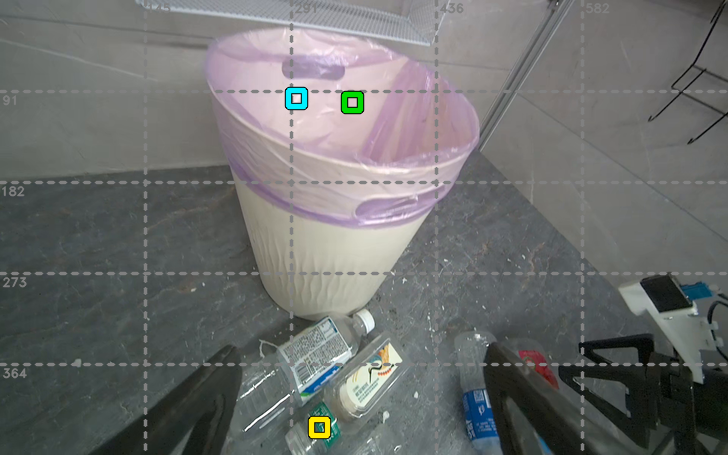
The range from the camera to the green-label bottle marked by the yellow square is 10.8in.
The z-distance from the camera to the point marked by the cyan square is 14.1in.
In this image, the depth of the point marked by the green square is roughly 15.1in.
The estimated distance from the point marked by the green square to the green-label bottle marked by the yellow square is 15.4in.
